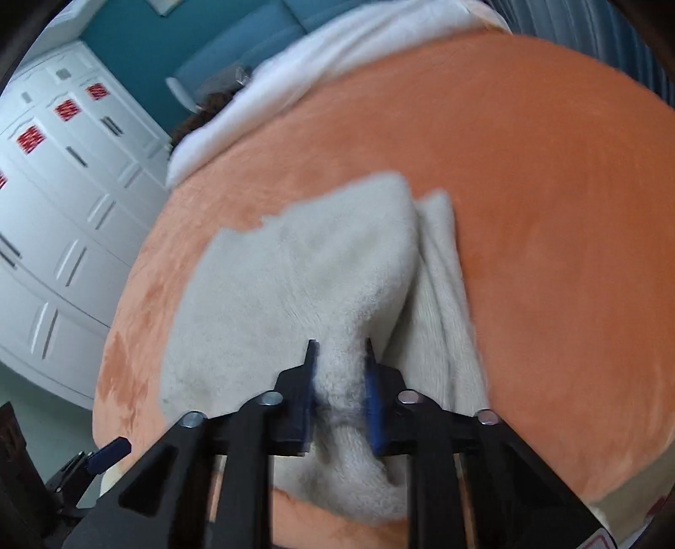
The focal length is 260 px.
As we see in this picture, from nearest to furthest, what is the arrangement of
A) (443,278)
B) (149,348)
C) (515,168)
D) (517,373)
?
(517,373)
(443,278)
(515,168)
(149,348)

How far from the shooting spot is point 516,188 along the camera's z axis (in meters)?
0.192

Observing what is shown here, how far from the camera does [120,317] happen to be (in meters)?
0.554

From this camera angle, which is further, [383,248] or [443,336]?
[383,248]

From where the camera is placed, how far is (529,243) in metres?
0.165

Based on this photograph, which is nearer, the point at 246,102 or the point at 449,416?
the point at 449,416

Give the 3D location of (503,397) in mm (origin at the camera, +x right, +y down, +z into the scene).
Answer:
(103, 70, 128)

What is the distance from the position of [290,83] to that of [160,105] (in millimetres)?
1587

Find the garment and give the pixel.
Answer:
[295, 279]

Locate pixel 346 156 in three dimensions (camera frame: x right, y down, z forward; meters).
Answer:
(0.013, -0.193, 0.358)

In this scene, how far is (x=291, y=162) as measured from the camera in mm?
444

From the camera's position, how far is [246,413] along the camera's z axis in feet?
0.229

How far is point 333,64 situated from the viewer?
69.0 centimetres

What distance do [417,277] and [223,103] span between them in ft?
4.361

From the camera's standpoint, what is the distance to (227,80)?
101.5 centimetres

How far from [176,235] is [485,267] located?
68.0cm

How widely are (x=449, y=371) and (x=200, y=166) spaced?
3.696ft

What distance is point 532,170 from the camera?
0.191 meters
